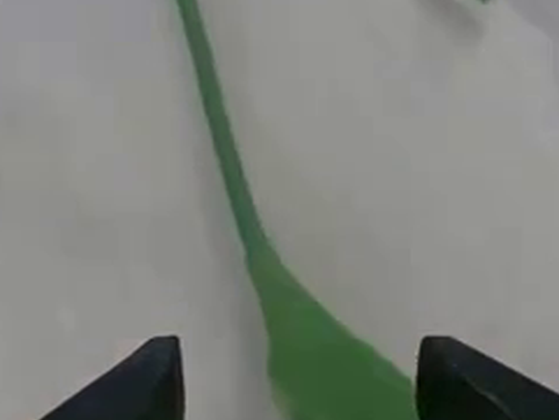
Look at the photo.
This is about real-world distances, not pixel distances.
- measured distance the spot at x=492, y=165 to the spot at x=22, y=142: 10cm
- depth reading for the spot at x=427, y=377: 10cm
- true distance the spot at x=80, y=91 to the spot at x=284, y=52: 5cm
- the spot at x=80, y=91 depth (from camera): 17cm
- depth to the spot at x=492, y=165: 17cm
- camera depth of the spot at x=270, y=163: 17cm
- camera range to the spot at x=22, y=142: 17cm
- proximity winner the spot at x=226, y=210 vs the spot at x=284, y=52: the spot at x=226, y=210
